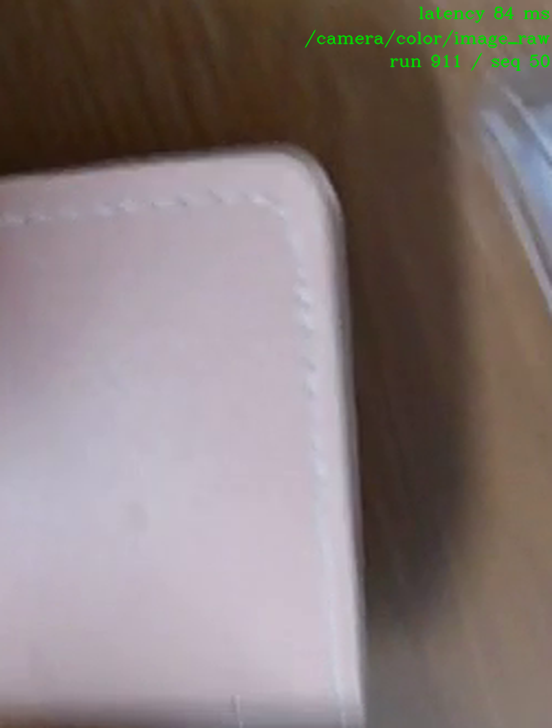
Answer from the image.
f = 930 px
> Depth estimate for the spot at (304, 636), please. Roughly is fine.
Looks like 11 cm.
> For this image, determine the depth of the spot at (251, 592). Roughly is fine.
11 cm.
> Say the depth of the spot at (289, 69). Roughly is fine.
Estimated at 9 cm.
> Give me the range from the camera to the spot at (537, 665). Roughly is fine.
13 cm or so.
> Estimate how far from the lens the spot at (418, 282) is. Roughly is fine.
Somewhere near 10 cm.
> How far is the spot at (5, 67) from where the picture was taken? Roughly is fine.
Depth: 9 cm.
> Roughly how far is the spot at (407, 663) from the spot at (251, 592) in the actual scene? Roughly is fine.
That's roughly 4 cm.
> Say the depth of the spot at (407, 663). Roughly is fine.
Approximately 13 cm.
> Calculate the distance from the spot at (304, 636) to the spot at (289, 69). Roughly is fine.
About 7 cm.
